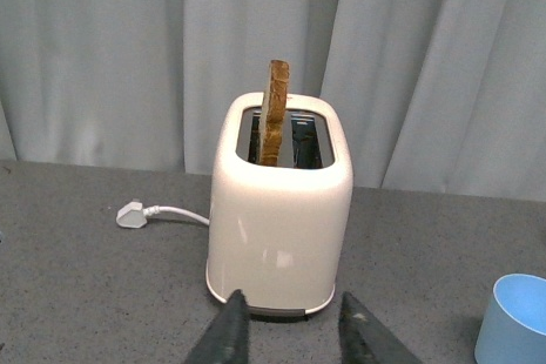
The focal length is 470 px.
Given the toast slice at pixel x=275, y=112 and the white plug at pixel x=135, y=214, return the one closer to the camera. toast slice
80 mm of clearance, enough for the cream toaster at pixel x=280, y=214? no
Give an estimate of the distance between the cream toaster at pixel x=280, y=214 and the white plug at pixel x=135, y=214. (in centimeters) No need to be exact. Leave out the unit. 25
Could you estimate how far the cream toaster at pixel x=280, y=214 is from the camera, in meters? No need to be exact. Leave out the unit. 0.40
